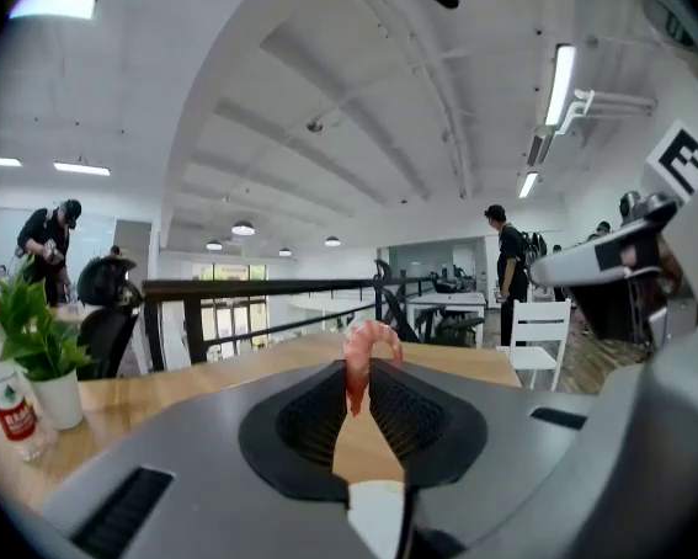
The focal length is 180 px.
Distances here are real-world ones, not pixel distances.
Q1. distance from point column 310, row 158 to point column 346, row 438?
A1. 14.6 feet

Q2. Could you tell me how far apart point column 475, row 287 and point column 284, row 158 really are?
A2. 20.5 feet

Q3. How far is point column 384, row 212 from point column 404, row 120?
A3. 11.8 feet

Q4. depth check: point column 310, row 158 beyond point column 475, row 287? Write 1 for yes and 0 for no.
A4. 0

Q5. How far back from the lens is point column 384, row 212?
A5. 19.8 feet

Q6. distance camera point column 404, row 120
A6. 8.1 feet

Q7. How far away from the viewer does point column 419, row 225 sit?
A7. 18.1 feet

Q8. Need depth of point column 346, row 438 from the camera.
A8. 0.8 feet

